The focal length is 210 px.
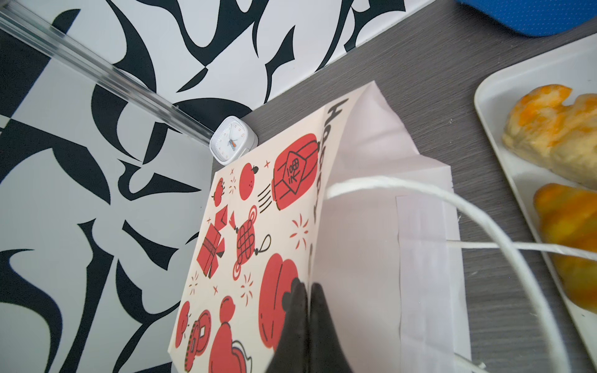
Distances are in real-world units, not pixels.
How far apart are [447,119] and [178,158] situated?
55.4cm

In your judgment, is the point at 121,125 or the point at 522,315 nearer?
the point at 522,315

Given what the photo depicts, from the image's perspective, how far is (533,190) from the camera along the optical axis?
202 millimetres

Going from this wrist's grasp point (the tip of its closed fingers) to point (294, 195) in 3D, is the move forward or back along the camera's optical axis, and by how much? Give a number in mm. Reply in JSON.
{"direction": "forward", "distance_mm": 36}

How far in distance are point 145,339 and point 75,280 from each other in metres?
0.144

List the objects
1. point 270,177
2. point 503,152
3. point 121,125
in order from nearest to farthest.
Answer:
point 270,177 < point 503,152 < point 121,125

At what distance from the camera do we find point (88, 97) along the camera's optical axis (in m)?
0.391

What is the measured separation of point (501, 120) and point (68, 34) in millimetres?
672

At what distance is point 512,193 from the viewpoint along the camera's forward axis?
8.31 inches

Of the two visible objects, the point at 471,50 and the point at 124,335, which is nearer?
the point at 471,50

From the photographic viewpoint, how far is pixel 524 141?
0.194 metres

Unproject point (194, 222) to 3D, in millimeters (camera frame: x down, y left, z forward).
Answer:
(100, 269, 502)

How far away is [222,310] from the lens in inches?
6.25

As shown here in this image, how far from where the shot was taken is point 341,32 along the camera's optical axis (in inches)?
16.02

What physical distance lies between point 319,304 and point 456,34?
38.9 centimetres

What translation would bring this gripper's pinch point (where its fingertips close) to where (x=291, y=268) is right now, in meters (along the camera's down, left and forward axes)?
(-0.005, 0.007, 0.018)

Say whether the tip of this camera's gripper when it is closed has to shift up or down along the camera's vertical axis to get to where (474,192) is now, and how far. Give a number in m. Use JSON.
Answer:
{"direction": "up", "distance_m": 0.036}

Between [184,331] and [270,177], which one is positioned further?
[184,331]

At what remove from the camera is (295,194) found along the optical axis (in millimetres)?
128

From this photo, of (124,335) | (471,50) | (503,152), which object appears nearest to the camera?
(503,152)

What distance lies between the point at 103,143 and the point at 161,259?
23.3cm

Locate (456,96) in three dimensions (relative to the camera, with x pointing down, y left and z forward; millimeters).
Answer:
(-100, -196, 272)

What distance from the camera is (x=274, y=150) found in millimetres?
170

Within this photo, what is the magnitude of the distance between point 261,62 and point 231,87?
0.097 meters

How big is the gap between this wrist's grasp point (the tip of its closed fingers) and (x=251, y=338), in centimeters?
5.6

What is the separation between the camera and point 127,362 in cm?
33.6

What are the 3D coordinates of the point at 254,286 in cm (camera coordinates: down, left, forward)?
(6.6, 3.3, 13.5)
